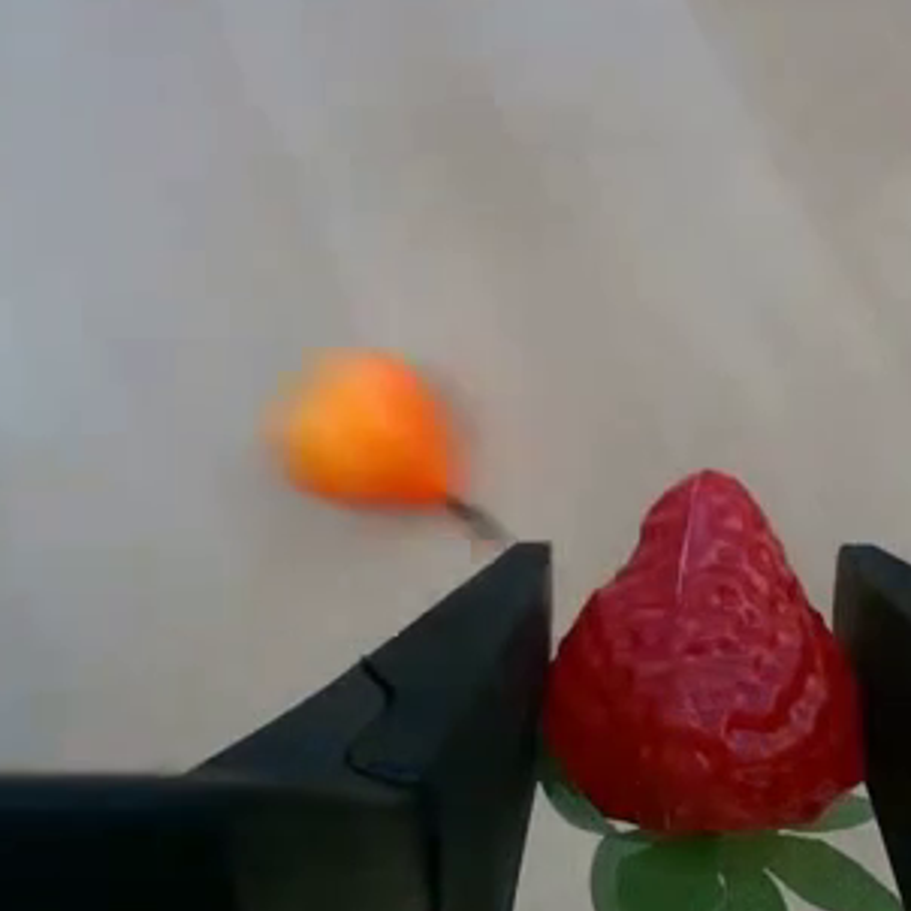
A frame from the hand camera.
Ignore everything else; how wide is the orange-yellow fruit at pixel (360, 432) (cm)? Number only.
3.4
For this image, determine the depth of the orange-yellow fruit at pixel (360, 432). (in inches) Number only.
7.0
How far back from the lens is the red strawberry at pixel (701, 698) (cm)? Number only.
8.6
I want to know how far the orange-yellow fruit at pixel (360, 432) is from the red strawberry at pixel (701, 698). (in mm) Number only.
108
